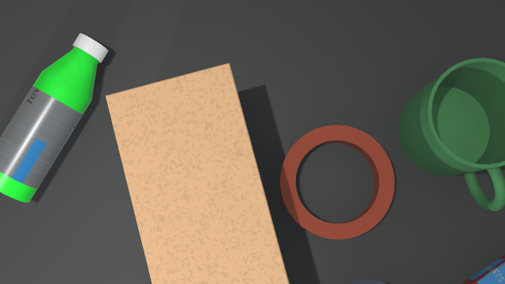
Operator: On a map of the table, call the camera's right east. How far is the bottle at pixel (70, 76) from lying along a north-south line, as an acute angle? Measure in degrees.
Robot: 32
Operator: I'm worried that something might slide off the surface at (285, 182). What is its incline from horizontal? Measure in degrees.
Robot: 1
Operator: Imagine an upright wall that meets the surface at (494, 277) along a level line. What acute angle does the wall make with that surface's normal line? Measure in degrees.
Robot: 0
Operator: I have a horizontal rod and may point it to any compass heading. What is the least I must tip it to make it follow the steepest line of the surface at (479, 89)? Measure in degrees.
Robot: 90
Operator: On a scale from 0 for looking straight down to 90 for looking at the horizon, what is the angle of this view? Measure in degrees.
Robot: 6
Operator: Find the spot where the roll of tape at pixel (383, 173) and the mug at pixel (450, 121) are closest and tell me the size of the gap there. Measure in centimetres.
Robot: 2
